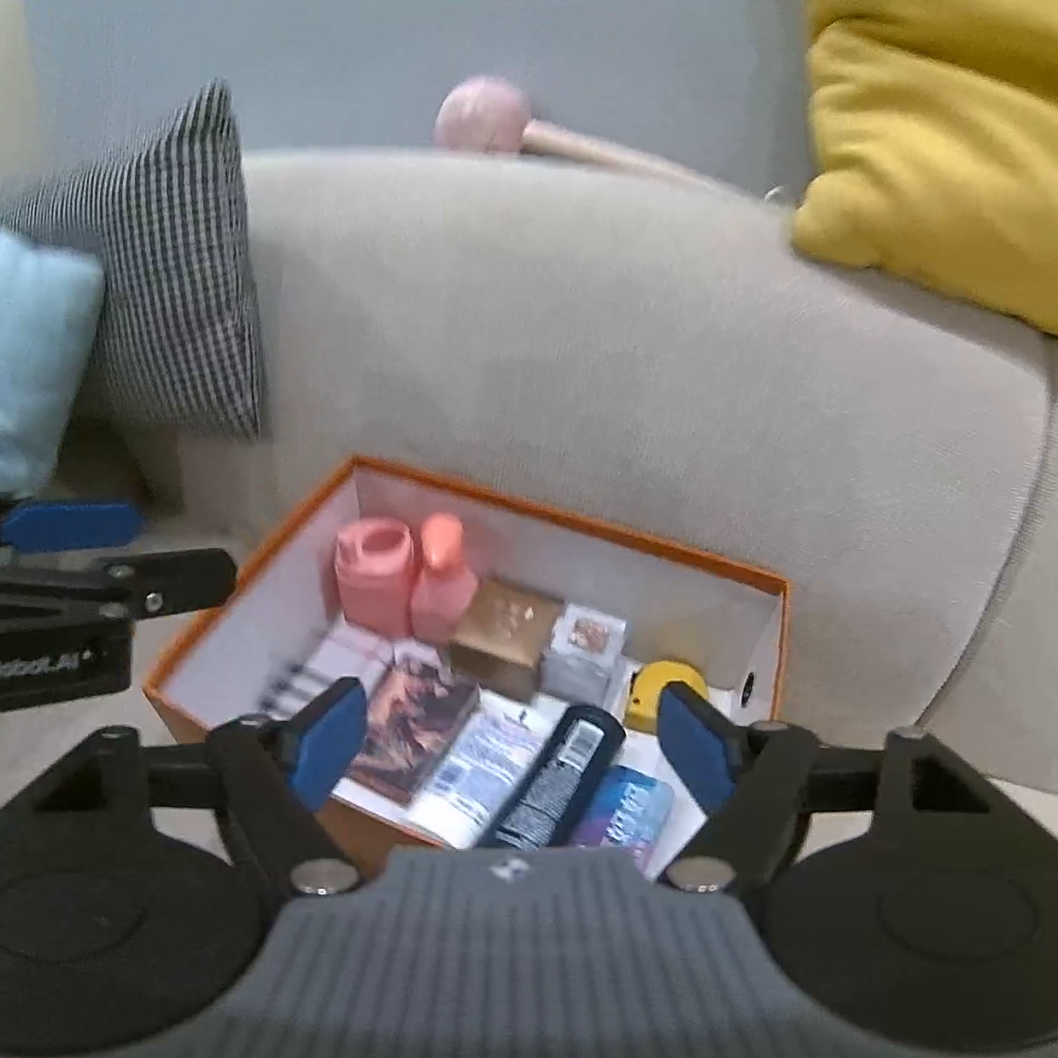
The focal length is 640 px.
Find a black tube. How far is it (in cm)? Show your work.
Position in the image: (556, 776)
Endpoints: (528, 770), (586, 809)
Size in pixels = sqrt((586 - 528)^2 + (809 - 770)^2) = 70 px
True size ≈ 4.1 cm
Distance = focal length * true size / size in pixels = 640 * 4.1 / 70 = 37.5 cm
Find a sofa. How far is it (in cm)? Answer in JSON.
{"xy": [611, 349], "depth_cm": 34.1}
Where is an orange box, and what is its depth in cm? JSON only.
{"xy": [769, 640], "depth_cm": 34.4}
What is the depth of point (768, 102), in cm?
32.7
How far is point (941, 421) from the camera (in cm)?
28.7
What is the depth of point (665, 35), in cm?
32.3
